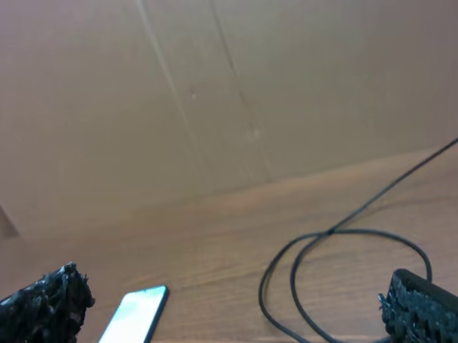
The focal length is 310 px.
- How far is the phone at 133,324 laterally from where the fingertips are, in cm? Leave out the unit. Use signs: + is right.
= -14.0
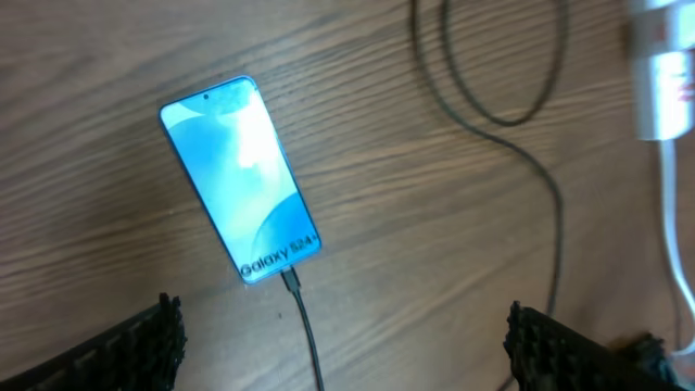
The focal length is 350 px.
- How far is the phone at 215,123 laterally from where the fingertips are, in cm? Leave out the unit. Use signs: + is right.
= -10.1
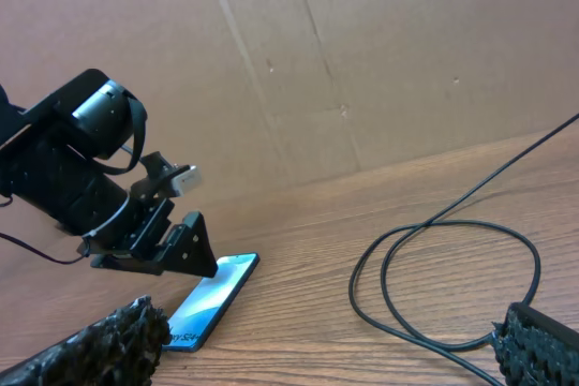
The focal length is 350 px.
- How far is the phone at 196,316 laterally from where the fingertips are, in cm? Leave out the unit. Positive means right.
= -16.8
